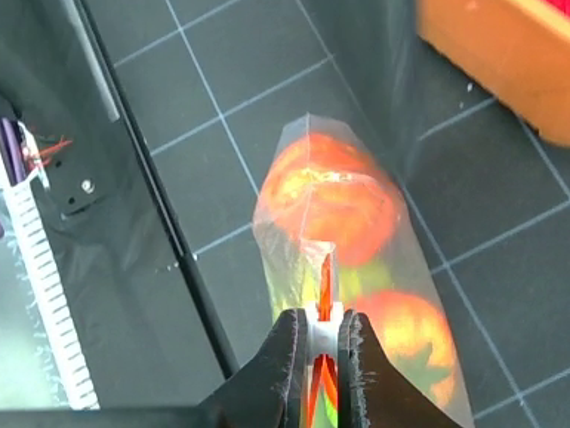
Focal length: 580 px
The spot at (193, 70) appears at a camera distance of 545 mm.
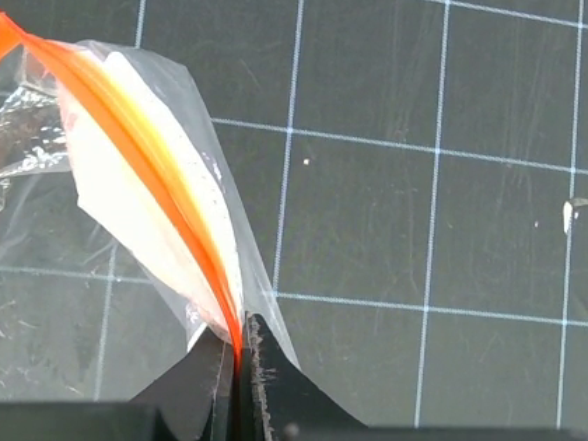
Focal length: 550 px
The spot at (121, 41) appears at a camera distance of 355 mm.
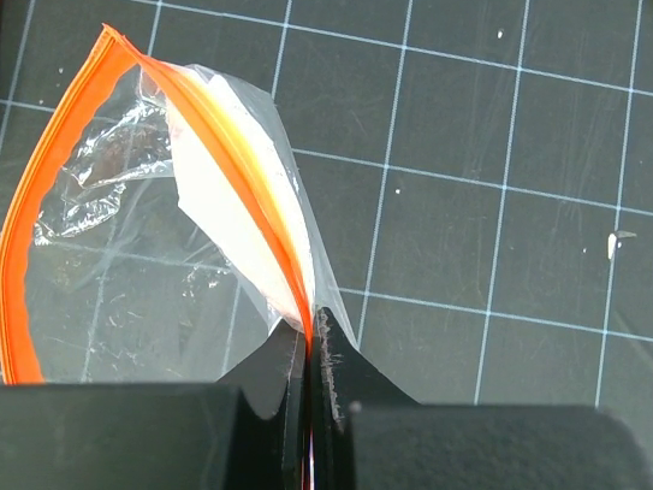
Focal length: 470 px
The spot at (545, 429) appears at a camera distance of 33 mm.
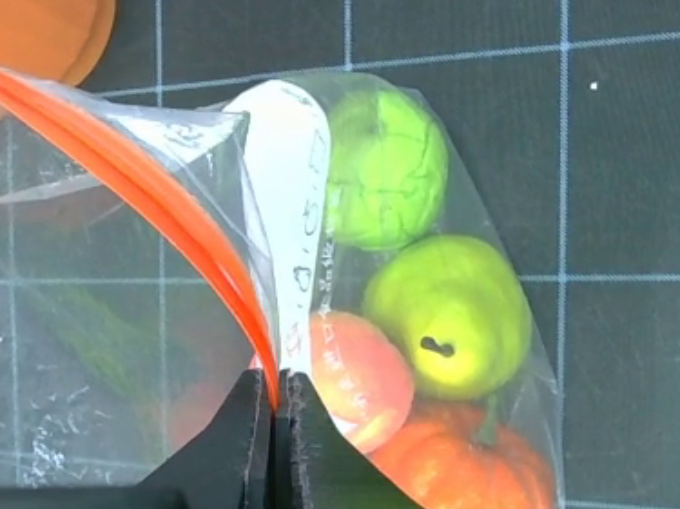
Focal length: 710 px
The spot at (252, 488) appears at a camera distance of 91 mm.
